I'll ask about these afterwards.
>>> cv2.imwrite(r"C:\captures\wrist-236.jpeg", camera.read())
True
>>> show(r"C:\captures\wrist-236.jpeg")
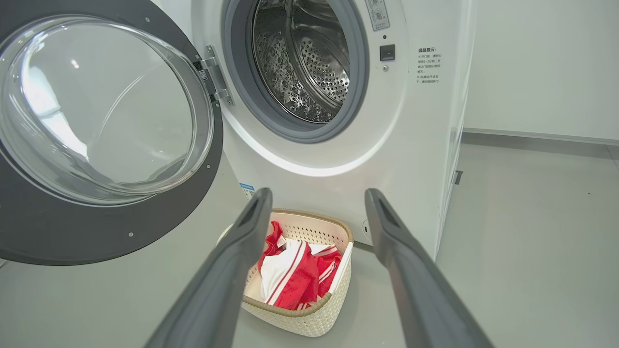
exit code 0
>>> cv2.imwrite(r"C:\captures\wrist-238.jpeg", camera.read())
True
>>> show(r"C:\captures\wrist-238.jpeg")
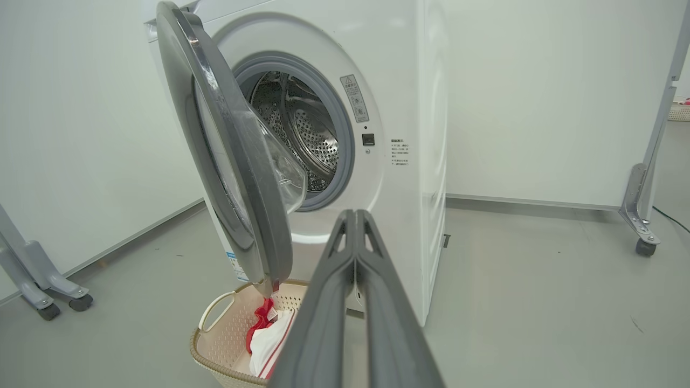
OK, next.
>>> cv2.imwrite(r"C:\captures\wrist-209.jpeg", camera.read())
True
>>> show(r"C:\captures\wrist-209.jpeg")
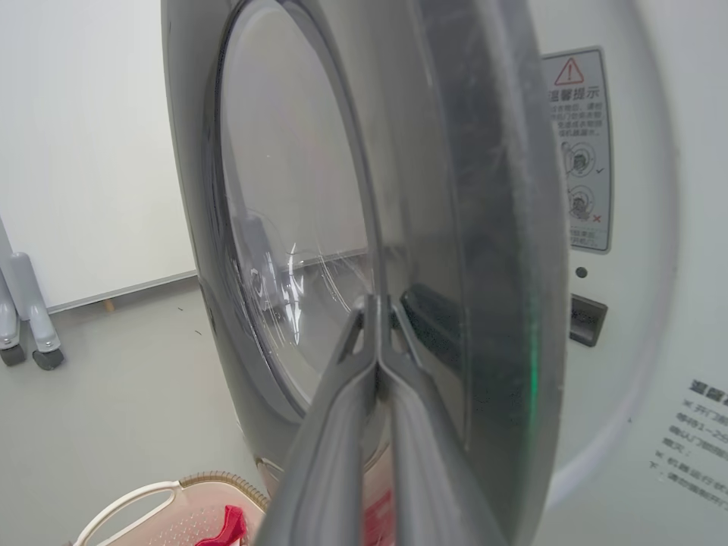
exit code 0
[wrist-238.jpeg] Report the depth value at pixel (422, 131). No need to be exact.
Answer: 16 in
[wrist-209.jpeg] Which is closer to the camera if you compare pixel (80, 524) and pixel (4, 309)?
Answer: pixel (80, 524)
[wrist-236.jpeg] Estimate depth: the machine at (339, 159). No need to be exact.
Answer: 20 in
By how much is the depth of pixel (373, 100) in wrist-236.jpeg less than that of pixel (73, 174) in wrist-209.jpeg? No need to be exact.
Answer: 20 in
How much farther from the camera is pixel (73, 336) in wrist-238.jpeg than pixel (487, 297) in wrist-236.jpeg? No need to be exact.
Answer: 12 in
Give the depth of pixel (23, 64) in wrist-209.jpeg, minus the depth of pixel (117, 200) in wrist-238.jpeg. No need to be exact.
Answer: -12 in
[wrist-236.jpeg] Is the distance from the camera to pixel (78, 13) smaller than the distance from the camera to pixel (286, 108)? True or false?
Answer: true
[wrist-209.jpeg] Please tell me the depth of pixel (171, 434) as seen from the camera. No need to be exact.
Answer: 26 in
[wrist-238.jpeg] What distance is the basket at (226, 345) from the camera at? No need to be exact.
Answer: 23 in
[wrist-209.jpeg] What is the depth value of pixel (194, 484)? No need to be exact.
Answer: 17 in
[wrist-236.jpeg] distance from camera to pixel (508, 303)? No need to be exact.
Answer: 17 in
